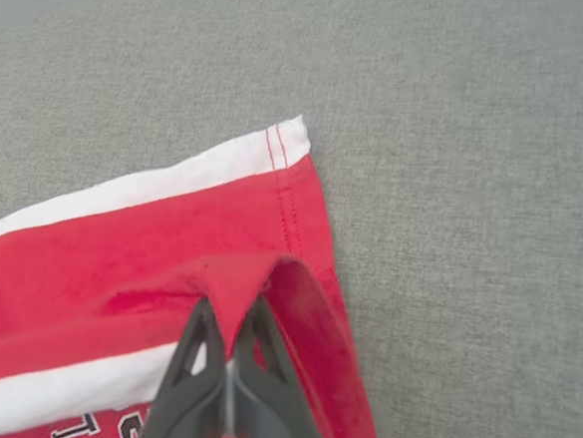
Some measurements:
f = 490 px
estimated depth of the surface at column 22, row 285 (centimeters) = 20
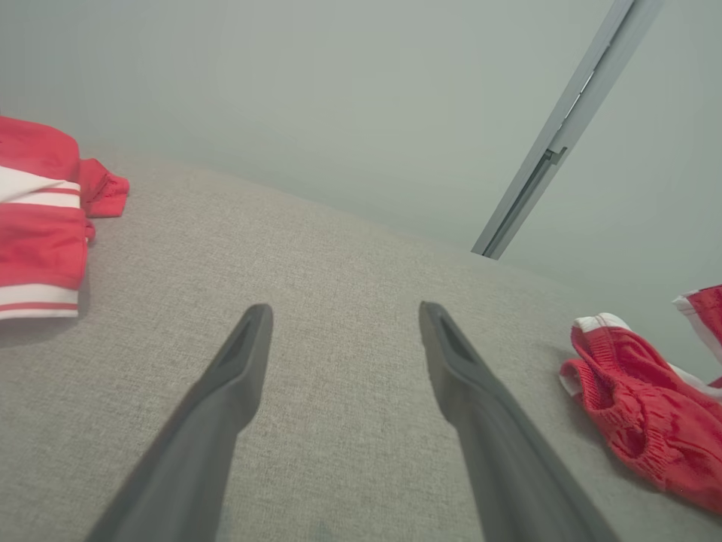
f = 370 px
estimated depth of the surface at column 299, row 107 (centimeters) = 63
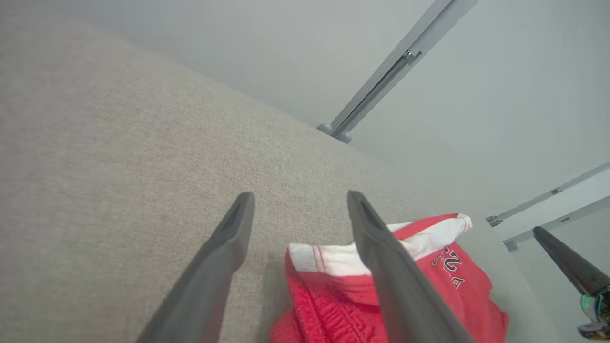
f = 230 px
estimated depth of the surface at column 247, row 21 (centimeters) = 43
